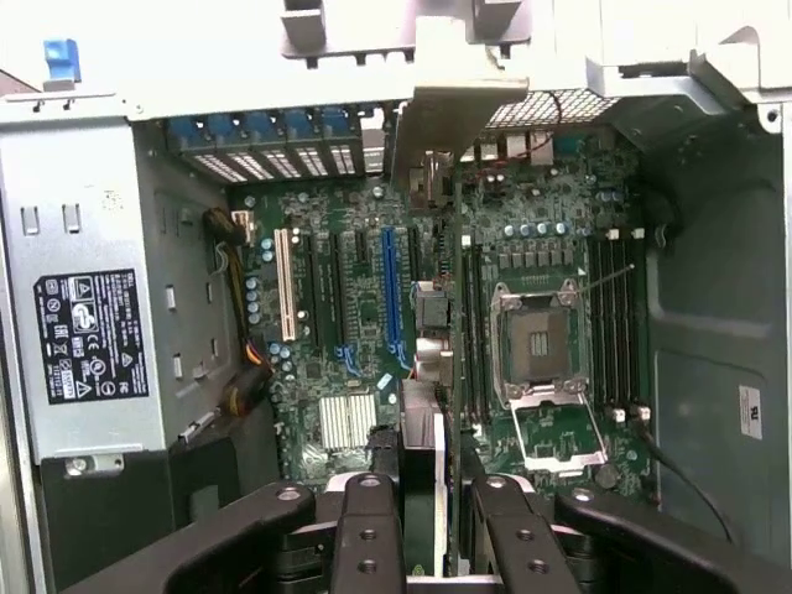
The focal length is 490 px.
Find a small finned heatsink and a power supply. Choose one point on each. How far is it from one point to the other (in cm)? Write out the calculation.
Small finned heatsink: pixel (347, 421), depth ≈ 38.8 cm
Power supply: pixel (87, 334), depth ≈ 24.0 cm
Gap in the image plane ≈ 13.9 cm
Depth gap = 38.8 - 24.0 = 14.8 cm
Total distance = √(gap in the image plane² + depth gap²) = √(13.9² + 14.8²) = 20.3 cm
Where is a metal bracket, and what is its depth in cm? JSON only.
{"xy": [458, 105], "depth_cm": 10.7}
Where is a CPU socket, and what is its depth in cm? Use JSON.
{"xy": [538, 334], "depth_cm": 39.3}
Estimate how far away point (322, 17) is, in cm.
37.4
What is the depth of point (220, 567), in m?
0.083
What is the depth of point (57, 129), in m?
0.235
